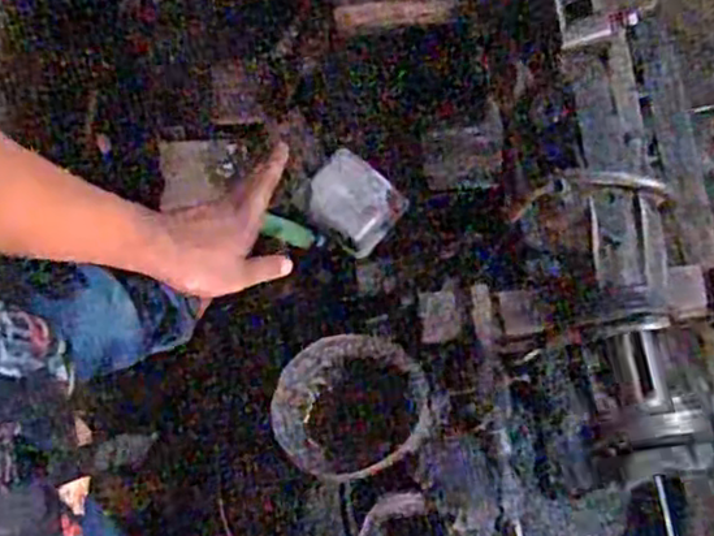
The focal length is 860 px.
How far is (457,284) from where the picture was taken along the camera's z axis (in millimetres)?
714

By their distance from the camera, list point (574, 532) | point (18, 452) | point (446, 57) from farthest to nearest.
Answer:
1. point (446, 57)
2. point (574, 532)
3. point (18, 452)

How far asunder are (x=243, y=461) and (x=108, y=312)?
0.253 m

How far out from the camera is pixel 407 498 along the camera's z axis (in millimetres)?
698

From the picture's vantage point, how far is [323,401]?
2.361 ft

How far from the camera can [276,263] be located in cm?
67.2

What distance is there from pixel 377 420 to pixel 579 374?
6.53 inches

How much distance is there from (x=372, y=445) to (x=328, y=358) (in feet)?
0.265

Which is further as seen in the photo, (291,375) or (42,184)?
(291,375)

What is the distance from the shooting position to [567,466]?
26.15 inches

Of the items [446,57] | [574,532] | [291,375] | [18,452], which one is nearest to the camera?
[18,452]

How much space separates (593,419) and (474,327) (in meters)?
0.117

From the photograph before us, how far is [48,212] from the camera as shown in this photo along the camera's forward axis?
488 mm

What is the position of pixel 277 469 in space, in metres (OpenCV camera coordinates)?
(-0.065, 0.166, 0.711)

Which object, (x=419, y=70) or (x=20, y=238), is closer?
(x=20, y=238)

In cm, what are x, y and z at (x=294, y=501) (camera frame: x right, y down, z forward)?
(-5.1, 19.1, 70.8)

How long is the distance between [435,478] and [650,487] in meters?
0.164

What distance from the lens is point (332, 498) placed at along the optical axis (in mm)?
703

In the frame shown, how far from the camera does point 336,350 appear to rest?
0.725 m

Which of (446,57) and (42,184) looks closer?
(42,184)

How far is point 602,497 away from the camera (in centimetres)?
65.4

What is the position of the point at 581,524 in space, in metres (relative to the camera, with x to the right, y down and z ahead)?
(0.171, 0.195, 0.658)

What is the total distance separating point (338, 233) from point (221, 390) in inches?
6.80
